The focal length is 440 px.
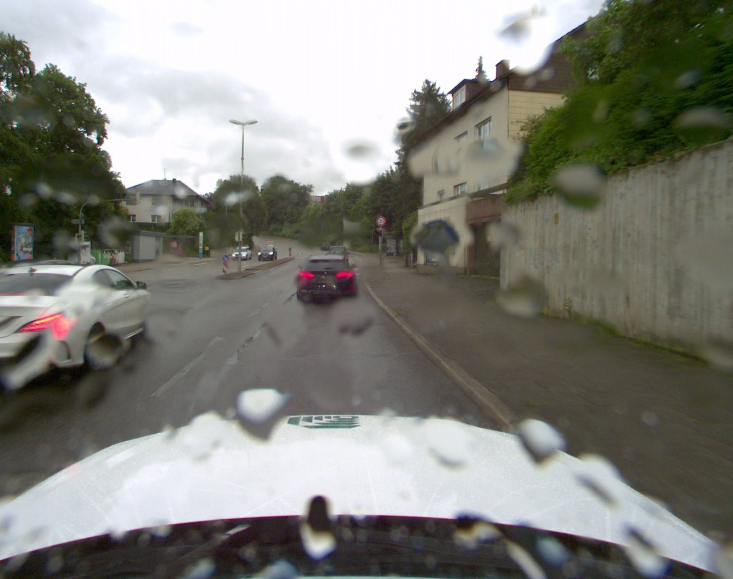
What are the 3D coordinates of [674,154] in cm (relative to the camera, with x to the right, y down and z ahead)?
(417, -186, 637)

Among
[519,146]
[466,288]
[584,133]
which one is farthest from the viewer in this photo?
[466,288]

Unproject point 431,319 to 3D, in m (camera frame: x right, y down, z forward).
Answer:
(1.24, 0.57, 9.12)

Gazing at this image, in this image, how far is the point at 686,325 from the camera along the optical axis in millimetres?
6370

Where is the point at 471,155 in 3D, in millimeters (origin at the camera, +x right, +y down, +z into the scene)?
(5550, -7248, 23925)

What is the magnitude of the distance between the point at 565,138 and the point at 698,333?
5.64 meters

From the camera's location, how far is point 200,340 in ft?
24.0

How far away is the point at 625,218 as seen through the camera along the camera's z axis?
7.43 metres

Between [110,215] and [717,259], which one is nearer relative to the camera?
[717,259]

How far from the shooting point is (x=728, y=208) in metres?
5.63

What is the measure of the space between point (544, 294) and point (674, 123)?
14.1 feet

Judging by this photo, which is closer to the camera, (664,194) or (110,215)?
(664,194)

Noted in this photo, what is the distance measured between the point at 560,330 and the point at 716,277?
252 cm

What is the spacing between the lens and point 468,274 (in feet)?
63.6

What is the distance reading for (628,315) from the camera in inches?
295

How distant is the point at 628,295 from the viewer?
747 cm

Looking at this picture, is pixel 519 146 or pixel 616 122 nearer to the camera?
pixel 616 122

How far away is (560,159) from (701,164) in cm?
335

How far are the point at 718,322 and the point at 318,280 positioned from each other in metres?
8.83

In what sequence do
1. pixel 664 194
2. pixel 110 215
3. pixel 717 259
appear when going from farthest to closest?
pixel 110 215
pixel 664 194
pixel 717 259

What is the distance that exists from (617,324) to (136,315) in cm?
800

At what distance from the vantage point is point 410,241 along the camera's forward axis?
35.1 metres

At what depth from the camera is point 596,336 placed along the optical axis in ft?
24.5
